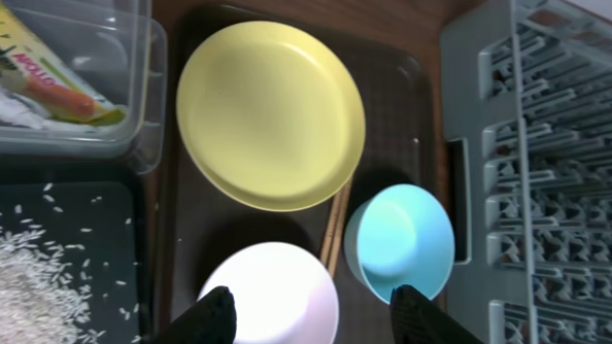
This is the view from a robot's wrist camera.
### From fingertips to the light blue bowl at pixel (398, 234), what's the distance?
I'd put it at 30.2 cm.

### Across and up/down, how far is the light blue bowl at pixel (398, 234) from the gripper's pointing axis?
It's 9.9 cm to the right and 14.5 cm down.

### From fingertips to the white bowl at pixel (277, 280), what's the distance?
I'd put it at 21.5 cm.

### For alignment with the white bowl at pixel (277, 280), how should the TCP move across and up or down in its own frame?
The alignment correction needed for the white bowl at pixel (277, 280) in the end effector's frame is 2.9 cm to the left and 13.8 cm down.

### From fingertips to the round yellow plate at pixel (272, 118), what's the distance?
I'd put it at 25.9 cm.

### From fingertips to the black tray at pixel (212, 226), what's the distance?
I'd put it at 22.3 cm.

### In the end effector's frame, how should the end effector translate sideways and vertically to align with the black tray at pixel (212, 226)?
Aligning the claw with the black tray at pixel (212, 226) in the gripper's frame takes 8.8 cm to the left and 9.3 cm down.

